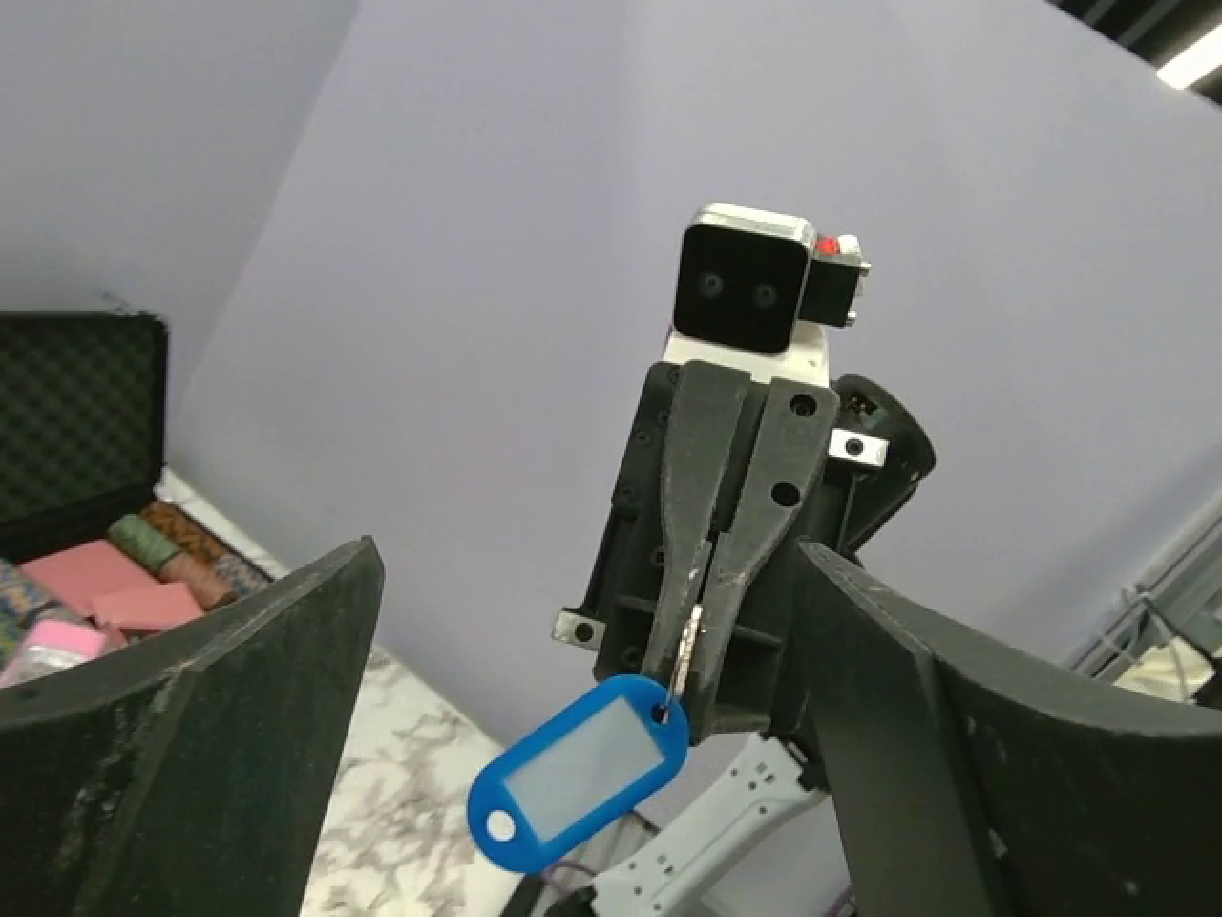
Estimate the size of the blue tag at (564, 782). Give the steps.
True span ≈ 4.4 cm
Edges: (477, 845), (676, 703)
Apparent span = sqrt((676 - 477)^2 + (845 - 703)^2) = 244 px
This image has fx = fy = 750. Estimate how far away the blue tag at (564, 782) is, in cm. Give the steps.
Depth = focal length * true span / apparent span = 750 * 4.4 / 244 = 13.5 cm
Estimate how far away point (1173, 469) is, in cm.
69.1
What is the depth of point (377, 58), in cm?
84.9
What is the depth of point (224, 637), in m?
0.096
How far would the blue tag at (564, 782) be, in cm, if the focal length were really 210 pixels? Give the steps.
Depth = focal length * true span / apparent span = 210 * 4.4 / 244 = 3.8 cm
